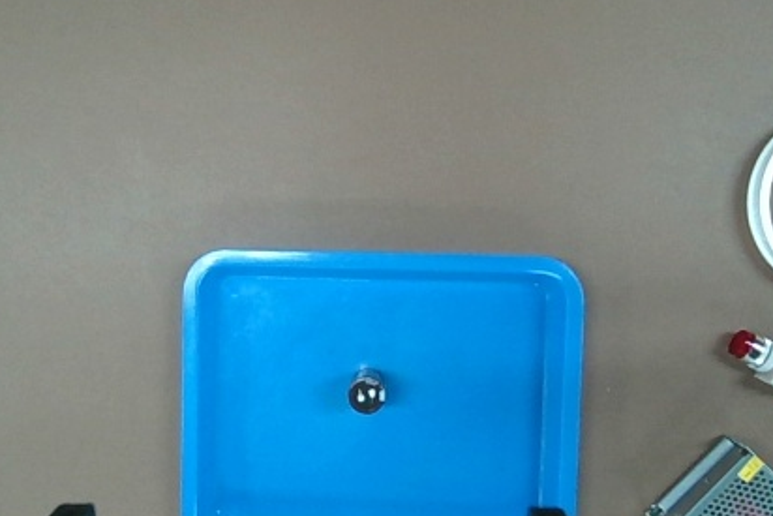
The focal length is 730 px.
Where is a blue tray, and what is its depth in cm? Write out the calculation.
Pixel: (432, 479)
Edge pixels: (185, 404), (579, 414)
Apparent size = sqrt((579 - 185)**2 + (414 - 404)**2) = 394 px
Actual size ~ 33.1 cm
Distance from the camera = focal length * actual size / apparent size = 730 * 33.1 / 394 = 61.3 cm
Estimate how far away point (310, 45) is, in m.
0.63
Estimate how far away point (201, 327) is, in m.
0.62
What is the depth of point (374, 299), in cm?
63.4
